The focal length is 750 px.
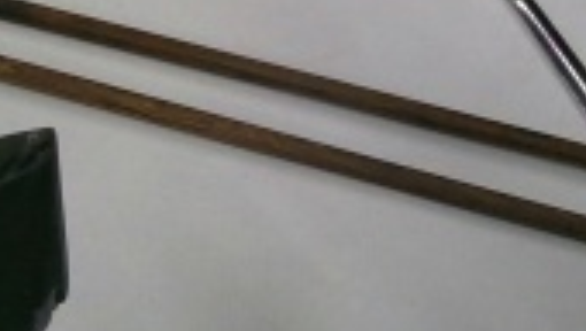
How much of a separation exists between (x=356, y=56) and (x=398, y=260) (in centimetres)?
5.6

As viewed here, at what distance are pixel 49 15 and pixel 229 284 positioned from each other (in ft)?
0.321

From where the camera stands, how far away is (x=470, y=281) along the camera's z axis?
0.483 feet

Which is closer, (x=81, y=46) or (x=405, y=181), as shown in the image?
(x=405, y=181)

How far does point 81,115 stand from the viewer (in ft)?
0.616

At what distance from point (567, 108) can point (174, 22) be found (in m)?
0.103

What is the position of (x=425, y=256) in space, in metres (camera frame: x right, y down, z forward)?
(0.027, 0.018, 0.152)

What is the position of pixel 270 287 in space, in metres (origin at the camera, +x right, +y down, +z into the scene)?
(-0.004, 0.024, 0.154)

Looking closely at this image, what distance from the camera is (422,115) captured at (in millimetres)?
168

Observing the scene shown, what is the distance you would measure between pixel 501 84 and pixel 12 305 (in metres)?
0.124

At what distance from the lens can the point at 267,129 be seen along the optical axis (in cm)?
17.4

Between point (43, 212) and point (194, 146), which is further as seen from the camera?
point (194, 146)

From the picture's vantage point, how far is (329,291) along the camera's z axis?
0.151 metres

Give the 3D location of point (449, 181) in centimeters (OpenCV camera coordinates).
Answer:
(3.3, 0.3, 15.8)

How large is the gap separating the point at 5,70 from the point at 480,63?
0.122 meters

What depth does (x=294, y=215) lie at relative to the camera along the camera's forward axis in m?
0.162

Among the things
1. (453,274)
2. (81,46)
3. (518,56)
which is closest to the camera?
(453,274)

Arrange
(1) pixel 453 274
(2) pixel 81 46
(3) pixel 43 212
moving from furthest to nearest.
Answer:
(2) pixel 81 46 → (1) pixel 453 274 → (3) pixel 43 212

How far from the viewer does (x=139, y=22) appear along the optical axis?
0.665 ft

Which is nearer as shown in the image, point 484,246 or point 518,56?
point 484,246

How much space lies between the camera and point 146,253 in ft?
0.537

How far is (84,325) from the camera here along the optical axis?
0.514 feet
